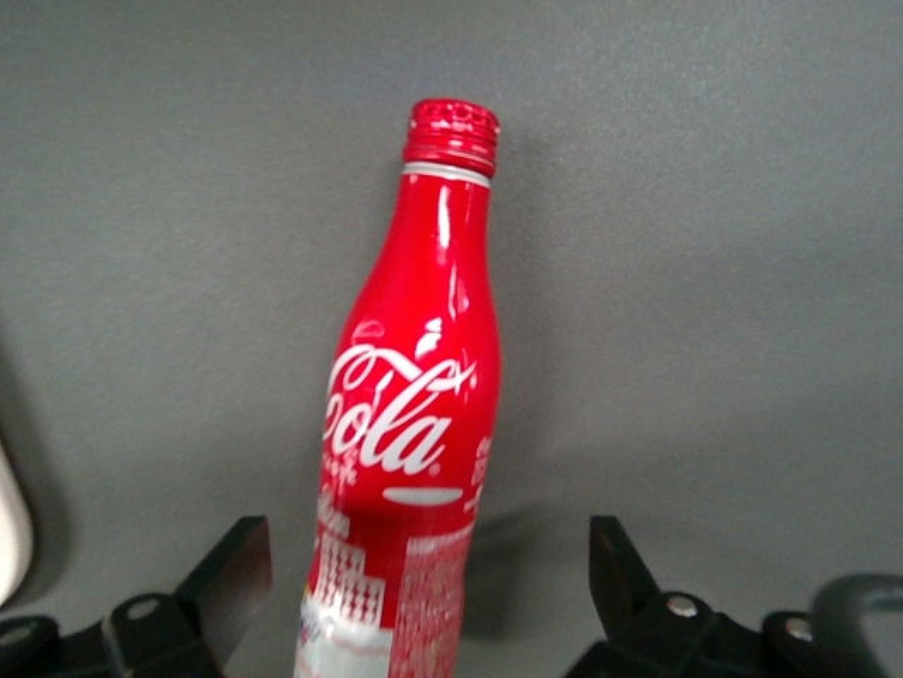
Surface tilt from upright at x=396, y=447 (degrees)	89 deg
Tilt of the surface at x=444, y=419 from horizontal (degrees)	20 deg
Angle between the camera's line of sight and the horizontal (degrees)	85 deg
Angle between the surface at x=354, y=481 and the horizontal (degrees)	24 deg
